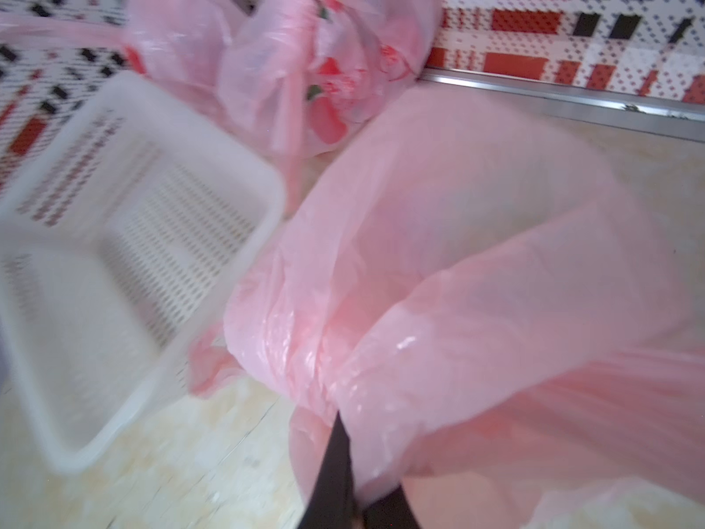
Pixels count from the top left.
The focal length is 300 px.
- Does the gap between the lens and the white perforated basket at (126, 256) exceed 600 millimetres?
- No.
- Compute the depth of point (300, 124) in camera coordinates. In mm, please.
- 289 millimetres.
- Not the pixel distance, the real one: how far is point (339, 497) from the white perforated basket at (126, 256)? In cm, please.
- 44.3 centimetres.
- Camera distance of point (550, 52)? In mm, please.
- 304 millimetres.
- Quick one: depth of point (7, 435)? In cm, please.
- 35.8 centimetres.
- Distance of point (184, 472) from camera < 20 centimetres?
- No.
